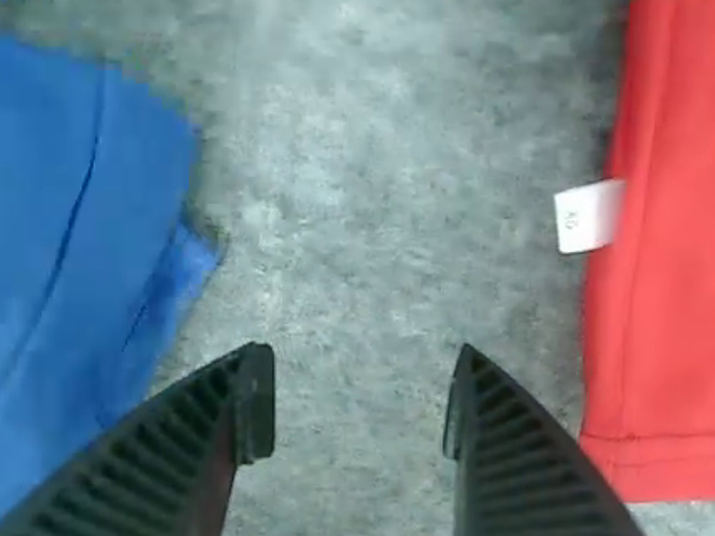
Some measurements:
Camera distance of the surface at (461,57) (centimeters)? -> Maybe 18.1 cm.
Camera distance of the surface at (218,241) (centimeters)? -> Maybe 19.8 cm.
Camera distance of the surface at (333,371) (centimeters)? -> Maybe 21.5 cm.
